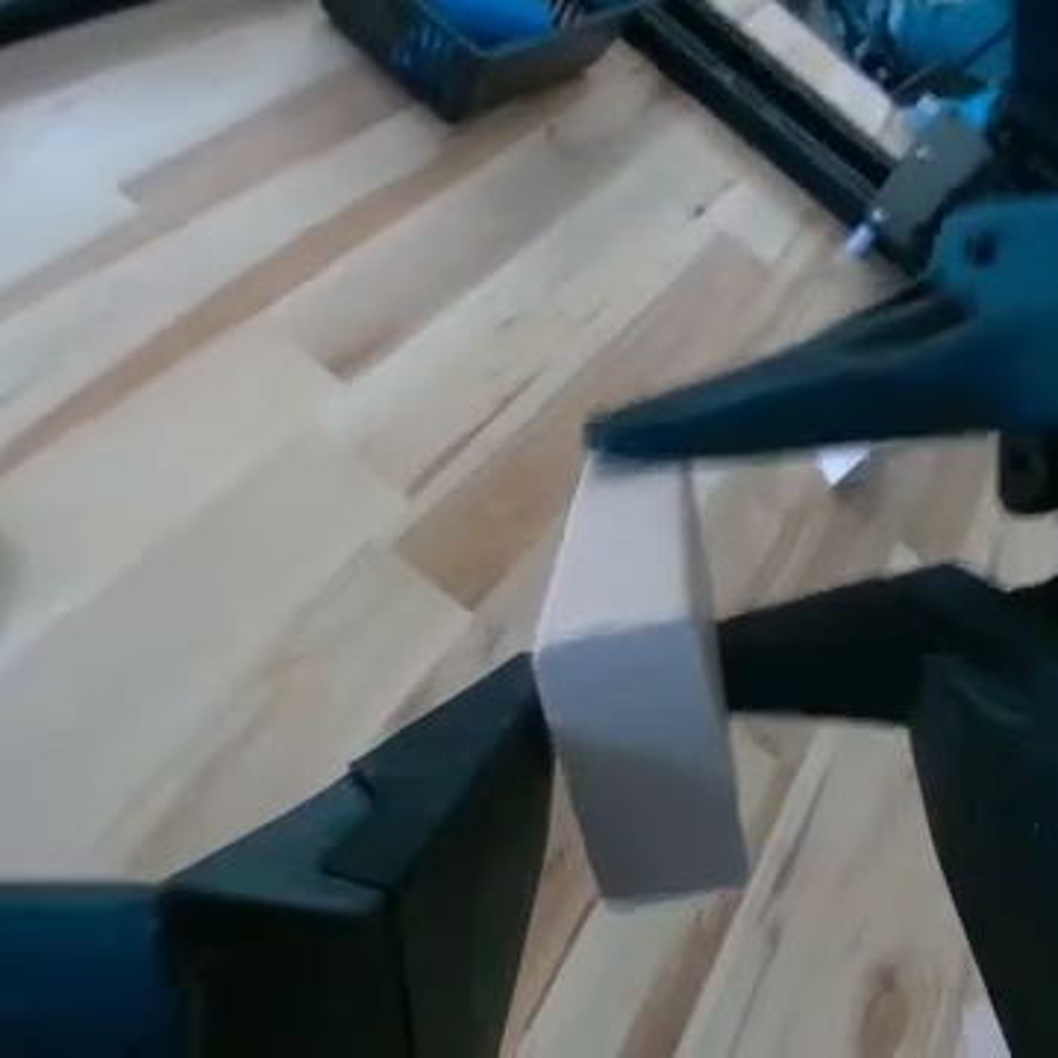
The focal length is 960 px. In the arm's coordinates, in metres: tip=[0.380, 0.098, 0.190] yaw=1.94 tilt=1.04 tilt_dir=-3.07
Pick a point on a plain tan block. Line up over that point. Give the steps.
Plain tan block: at (621, 645)
Spot straight below the gripper: (367, 1000)
Offset right in the picture ≈ -0.021 m (measured in the arm's xy plane; from this camera angle, the point appears right of the landing spot)
Offset up in the picture ≈ -0.002 m
Picture right, in the arm's axes = (cos(yaw), sin(yaw)) = (cos(1.94), sin(1.94)) = (-0.361, 0.933)
Picture up, in the arm's axes = (-sin(yaw), cos(yaw)) = (-0.933, -0.361)
Move = offset right × picture right + offset up × picture up = -0.021 × (-0.361, 0.933) + (-0.002) × (-0.933, -0.361) = (0.009, -0.019) m
Target = tip + move = (0.380, 0.098) + (0.009, -0.019) = (0.389, 0.079) m
Length of the move = √(0.009² + (-0.019)²) = 0.021 m
Lined up before moving (within 0.02 m)? 0.021 ≥ 0.02, so no
